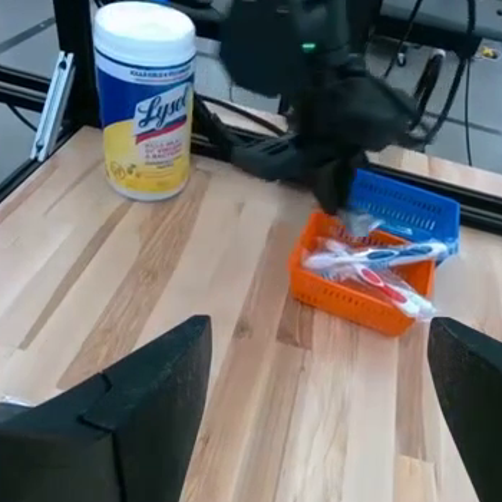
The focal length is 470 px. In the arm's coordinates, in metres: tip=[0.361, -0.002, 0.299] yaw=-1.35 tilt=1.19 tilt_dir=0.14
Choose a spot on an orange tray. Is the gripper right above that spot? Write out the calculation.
Orange tray: at (370, 289)
Spot straight below the gripper: below the picture
Error right in the picture ≈ 0.137 m
Error up in the picture ≈ 0.271 m
Picture right, in the arm's axes = (cos(yaw), sin(yaw)) = (cos(-1.35), sin(-1.35)) = (0.219, -0.976)
Picture up, in the arm's axes = (-sin(yaw), cos(yaw)) = (0.976, 0.219)
Move = error right · picture right + error up · picture up = 0.137 · (0.219, -0.976) + 0.271 · (0.976, 0.219) = (0.294, -0.074) m
Target = tip + move = (0.361, -0.002) + (0.294, -0.074) = (0.655, -0.076) m
Length of the move = √(0.294² + (-0.074)²) = 0.303 m
Lined up (within 0.02 m)? 0.303 ≥ 0.02, so no
